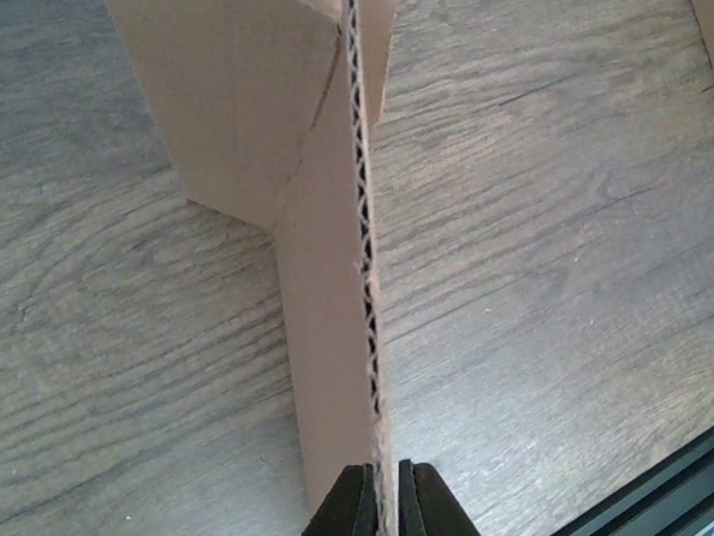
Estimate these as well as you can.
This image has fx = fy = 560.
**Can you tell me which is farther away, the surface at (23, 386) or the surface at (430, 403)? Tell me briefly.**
I'd go with the surface at (430, 403).

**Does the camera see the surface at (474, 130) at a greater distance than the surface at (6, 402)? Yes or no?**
yes

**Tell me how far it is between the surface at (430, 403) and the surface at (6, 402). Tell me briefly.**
Around 25.7 cm.

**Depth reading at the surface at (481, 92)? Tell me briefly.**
Close to 41.2 cm.

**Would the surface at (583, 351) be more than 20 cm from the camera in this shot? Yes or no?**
yes

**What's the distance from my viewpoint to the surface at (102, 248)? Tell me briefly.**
Maybe 34.3 cm.

